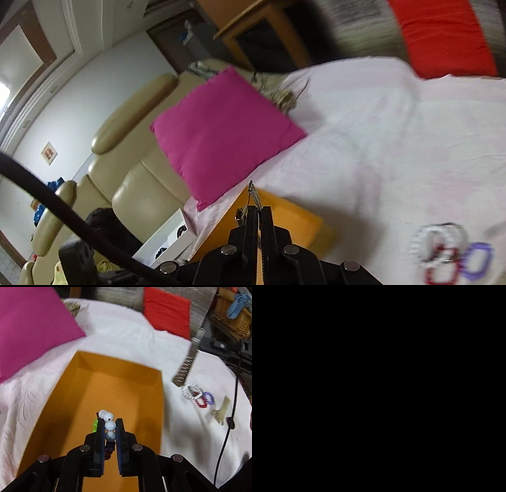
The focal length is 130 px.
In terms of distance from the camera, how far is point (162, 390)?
0.257m

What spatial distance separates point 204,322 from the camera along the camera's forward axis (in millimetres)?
1006

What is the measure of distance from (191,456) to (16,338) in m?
0.514

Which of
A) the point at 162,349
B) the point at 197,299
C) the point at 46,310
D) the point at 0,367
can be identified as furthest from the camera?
the point at 197,299

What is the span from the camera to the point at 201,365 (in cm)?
54.9

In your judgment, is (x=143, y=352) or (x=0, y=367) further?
(x=143, y=352)

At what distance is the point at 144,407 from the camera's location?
0.295 metres

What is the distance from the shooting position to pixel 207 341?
158 mm

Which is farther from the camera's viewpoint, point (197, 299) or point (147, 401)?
point (197, 299)

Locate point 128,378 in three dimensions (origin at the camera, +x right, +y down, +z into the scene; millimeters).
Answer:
(7, -27, 328)

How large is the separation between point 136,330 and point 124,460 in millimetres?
606

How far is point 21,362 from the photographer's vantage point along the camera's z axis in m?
0.270

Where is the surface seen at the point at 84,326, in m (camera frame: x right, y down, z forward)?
(-0.187, -0.292, 0.539)

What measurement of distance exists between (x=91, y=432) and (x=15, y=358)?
274mm

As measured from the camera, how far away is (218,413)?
36.1 centimetres

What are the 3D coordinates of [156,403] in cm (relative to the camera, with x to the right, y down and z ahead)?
(6.1, 2.8, 26.0)

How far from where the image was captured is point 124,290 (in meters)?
0.828

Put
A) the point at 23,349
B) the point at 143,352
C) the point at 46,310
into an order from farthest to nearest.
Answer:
the point at 143,352 → the point at 46,310 → the point at 23,349

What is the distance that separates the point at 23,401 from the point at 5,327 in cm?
19.9

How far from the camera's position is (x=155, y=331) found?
2.289 feet

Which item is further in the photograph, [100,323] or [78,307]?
[100,323]

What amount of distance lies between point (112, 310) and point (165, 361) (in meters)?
0.387

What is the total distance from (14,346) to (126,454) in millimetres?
353
